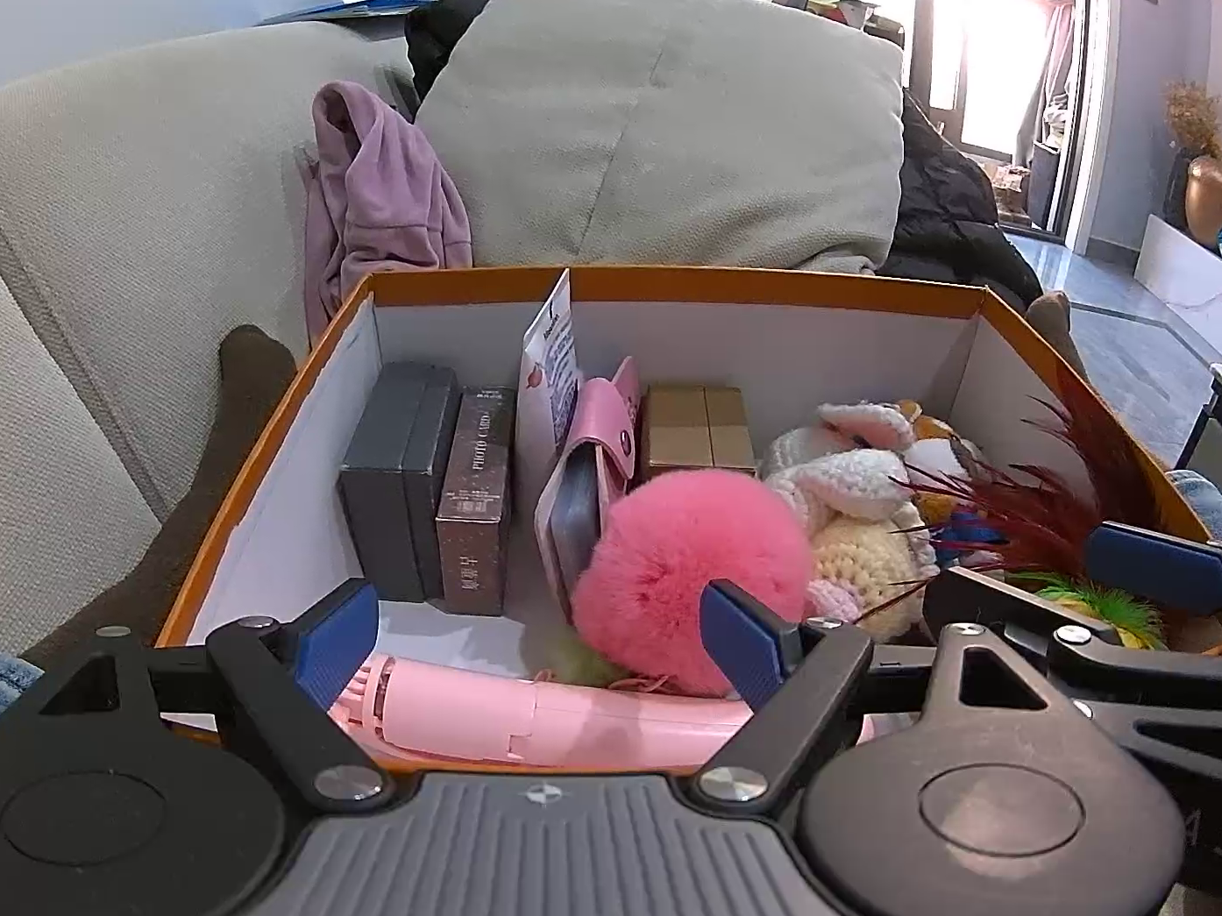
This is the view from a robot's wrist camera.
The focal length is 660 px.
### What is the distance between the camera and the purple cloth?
Approx. 40.8 centimeters

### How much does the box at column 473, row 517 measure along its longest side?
Approx. 9.4 centimeters

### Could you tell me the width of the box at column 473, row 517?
Approx. 2.5 centimeters

